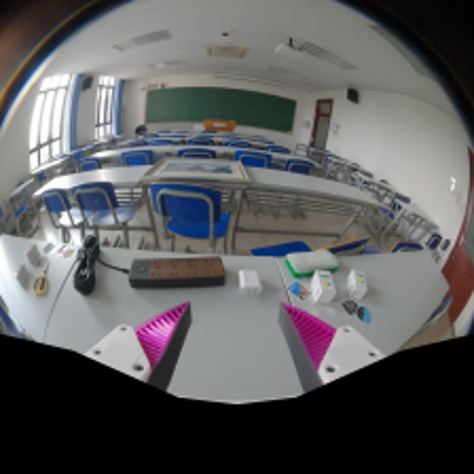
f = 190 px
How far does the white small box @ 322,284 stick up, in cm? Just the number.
4.7
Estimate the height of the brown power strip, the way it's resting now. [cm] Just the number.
3.2
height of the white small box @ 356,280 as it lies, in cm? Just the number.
4.7
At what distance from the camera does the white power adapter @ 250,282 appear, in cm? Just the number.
41.0
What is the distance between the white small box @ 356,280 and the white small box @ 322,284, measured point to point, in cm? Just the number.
12.1
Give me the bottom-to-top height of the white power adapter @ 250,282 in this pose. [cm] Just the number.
2.5
